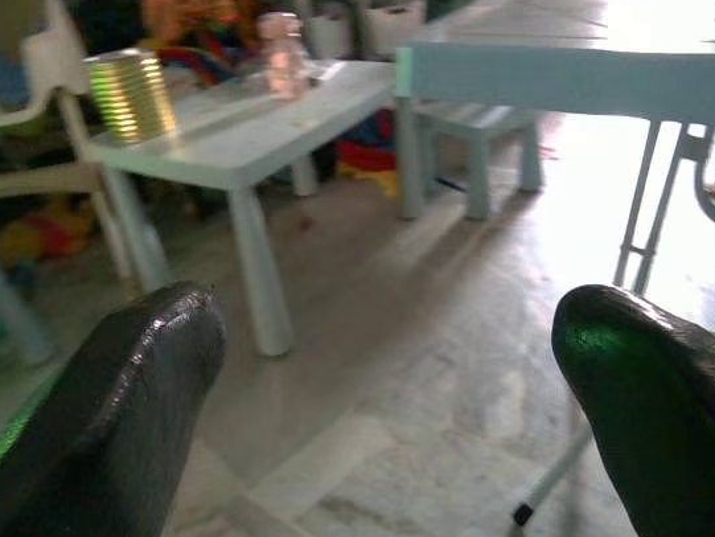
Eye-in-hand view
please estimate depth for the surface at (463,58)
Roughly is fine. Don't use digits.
Three hundred ninety-five millimetres
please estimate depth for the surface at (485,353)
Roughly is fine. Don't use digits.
One thousand one hundred thirty-six millimetres
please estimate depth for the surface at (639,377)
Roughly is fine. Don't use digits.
Seventy-eight millimetres
